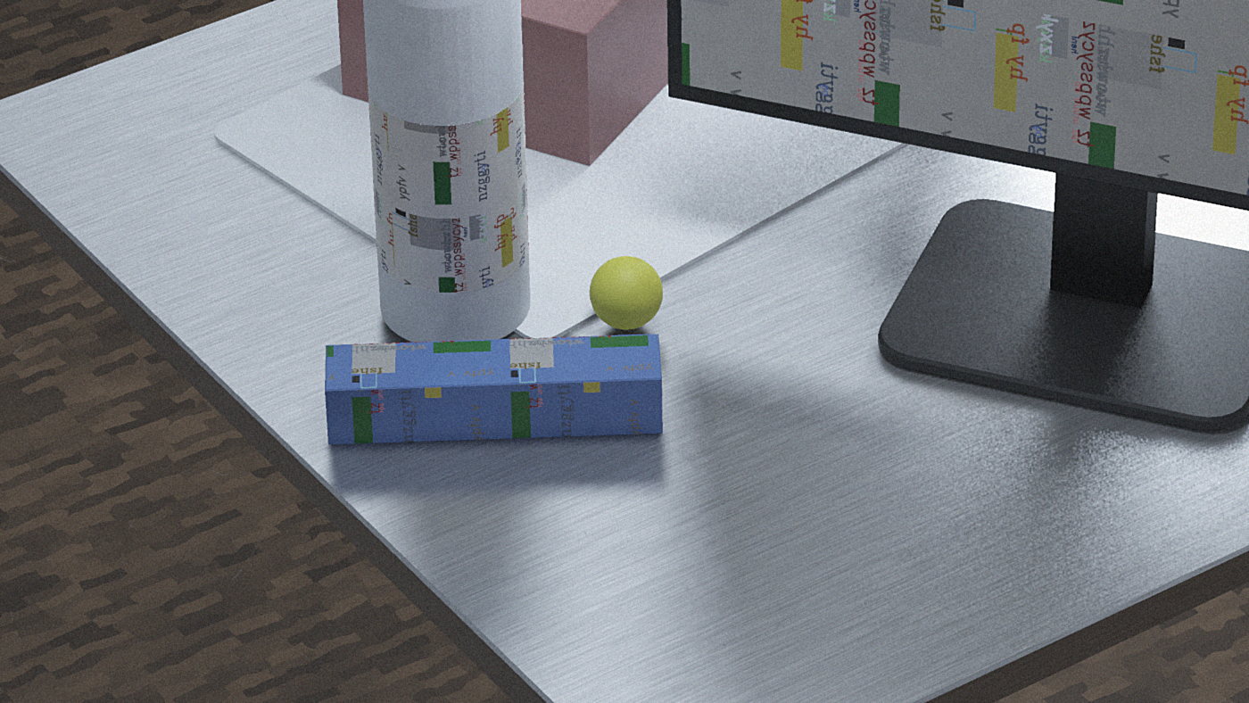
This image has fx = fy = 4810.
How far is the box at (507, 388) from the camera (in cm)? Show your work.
True span ≈ 18.8 cm
Edges: (325, 395), (661, 383)
Apparent span = √((661 - 325)² + (395 - 383)²) = 336 px
Distance from the camera = focal length × true span / apparent span = 4810 × 18.8 / 336 = 269.1 cm
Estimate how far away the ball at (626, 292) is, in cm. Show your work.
True span ≈ 4.2 cm
Edges: (626, 256), (626, 328)
Apparent span = 328 - 256 = 72 px
Distance from the camera = focal length × true span / apparent span = 4810 × 4.2 / 72 = 280.6 cm
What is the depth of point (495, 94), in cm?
268.9
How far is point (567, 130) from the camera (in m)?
2.920
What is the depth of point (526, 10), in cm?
289.3
